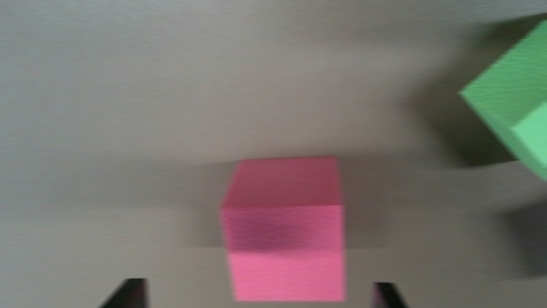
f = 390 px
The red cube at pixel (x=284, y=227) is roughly 6 cm across.
